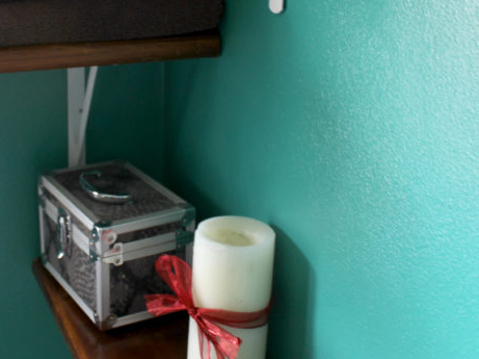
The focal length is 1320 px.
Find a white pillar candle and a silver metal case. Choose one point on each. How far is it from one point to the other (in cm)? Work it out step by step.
White pillar candle: pixel (233, 291), depth ~ 124.9 cm
Silver metal case: pixel (111, 236), depth ~ 139.7 cm
Gap in the image plane ~ 12.2 cm
Depth gap = 139.7 - 124.9 = 14.8 cm
Total distance = sqrt(gap in the image plane**2 + depth gap**2) = sqrt(12.2**2 + 14.8**2) = 19.2 cm
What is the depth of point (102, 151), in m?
1.630
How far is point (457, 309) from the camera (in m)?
1.046
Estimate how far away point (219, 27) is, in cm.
141.3
